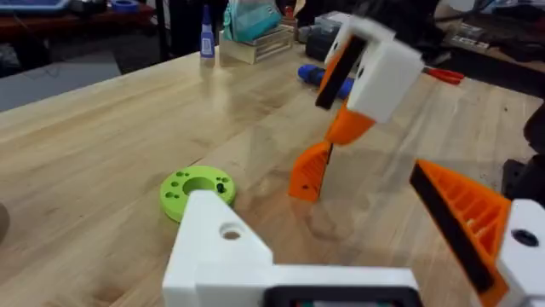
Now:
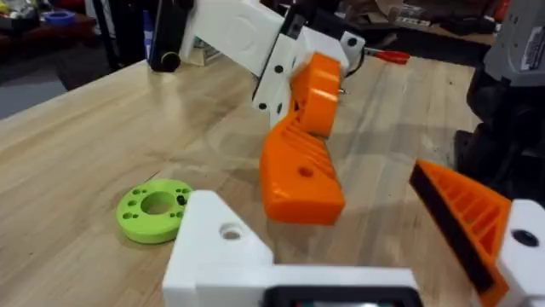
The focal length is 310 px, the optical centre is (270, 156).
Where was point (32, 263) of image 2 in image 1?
[82, 225]
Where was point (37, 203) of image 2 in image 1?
[91, 171]
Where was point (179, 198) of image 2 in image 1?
[218, 185]
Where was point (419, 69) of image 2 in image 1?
[472, 91]
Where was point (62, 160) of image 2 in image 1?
[116, 136]
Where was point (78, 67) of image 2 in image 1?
[132, 53]
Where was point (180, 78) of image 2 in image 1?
[230, 73]
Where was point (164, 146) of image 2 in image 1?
[209, 135]
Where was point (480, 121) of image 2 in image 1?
[535, 152]
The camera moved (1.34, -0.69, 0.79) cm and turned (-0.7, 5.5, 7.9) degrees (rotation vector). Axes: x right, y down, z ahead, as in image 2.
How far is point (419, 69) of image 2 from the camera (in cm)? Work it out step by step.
Same point in image 1: (472, 91)
Lens distortion: small
With the camera's turn undone = (472, 91) rotated by (0.7, -5.5, -7.9) degrees = (422, 67)
Shift in x = 422 - 419 = 3 px, too small to triangulate
Estimated depth ≈ 80.2 cm
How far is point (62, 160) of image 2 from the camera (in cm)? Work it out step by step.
Same point in image 1: (116, 136)
Lens distortion: small
With the camera's turn undone = (116, 136) rotated by (0.7, -5.5, -7.9) degrees = (75, 156)
Shift in x = 75 - 62 = 13 px
Pixels from centre = 75 - 270 = -195 px
Depth = (focal length * move right - pixels from centre * move ahead) / shift = (310 * 1.34 - (-195) * 0.79) / 13 = (415.4 - (-154.05)) / 13 = 569.45 / 13 = 43.8 cm
